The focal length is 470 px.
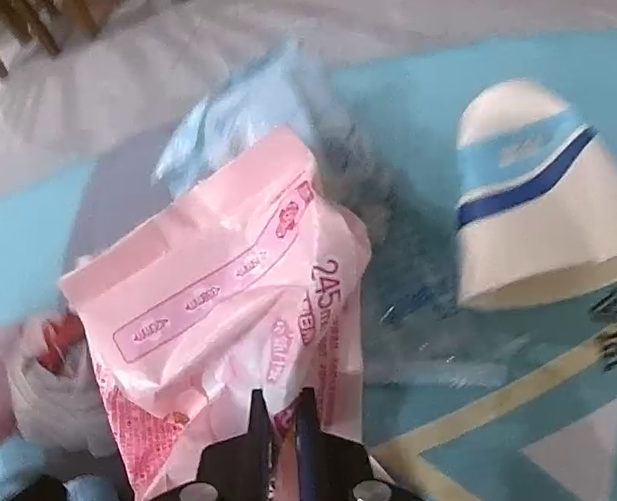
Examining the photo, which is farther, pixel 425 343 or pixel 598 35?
pixel 598 35

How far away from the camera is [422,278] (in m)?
0.204

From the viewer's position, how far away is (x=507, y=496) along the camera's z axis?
0.147m

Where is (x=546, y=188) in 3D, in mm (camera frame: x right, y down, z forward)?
(95, -26, 170)

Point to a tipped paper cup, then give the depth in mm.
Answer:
(542, 194), 170 mm

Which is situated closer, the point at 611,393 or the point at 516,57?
the point at 611,393

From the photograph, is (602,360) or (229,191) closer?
(229,191)

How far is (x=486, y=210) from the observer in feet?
0.592

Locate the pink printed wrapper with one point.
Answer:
[216, 293]

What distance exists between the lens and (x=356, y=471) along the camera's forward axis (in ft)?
0.273

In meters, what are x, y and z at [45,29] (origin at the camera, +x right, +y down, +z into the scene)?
(-0.888, -0.783, 1.298)

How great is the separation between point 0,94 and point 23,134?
521mm

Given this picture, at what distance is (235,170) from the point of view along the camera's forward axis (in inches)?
4.90

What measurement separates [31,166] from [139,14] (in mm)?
629

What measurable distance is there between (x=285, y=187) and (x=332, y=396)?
54mm

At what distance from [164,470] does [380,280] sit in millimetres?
129

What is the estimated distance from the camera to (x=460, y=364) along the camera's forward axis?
0.589 ft

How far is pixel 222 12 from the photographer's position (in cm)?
109.4

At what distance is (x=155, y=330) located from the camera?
0.113m
